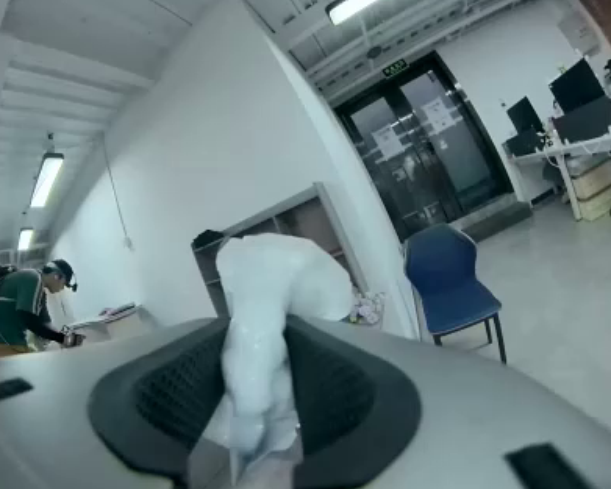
Need depth of the surface at column 439, row 42 from the camera.
a. 1.49 m b. 2.56 m
b
Could you figure out which of the surface at column 160, row 135 and the surface at column 71, row 314 is farther away?
a. the surface at column 160, row 135 b. the surface at column 71, row 314
b
Give the 3D distance separating the surface at column 439, row 42 and the surface at column 160, row 135.
a. 6.32 m b. 4.01 m
b
Find the depth of the surface at column 166, row 141.
a. 4.74 m b. 1.43 m c. 2.60 m
b
i need the depth for the surface at column 124, row 139
a. 3.40 m b. 1.61 m
b
In terms of depth, which comes first from the camera: the surface at column 102, row 255 or the surface at column 332, row 103?
a. the surface at column 332, row 103 b. the surface at column 102, row 255
b
